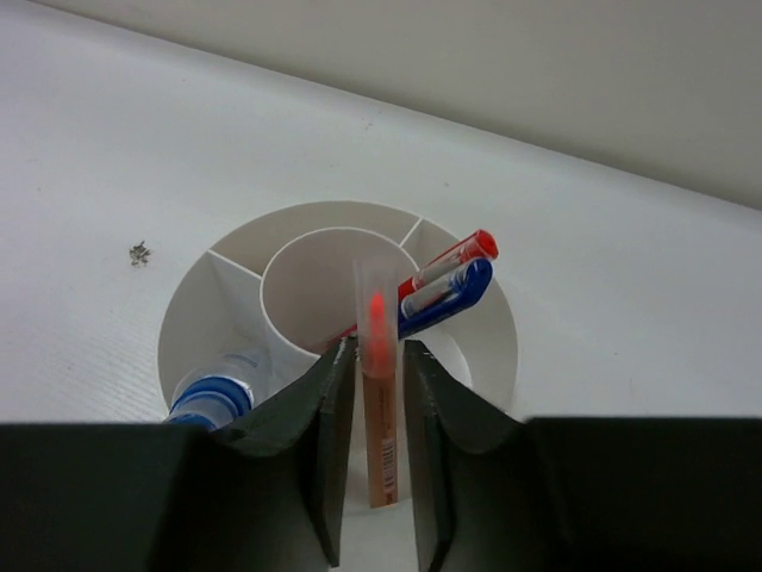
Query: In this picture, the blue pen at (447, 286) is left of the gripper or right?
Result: right
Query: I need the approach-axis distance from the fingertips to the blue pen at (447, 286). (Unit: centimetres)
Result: 1.0
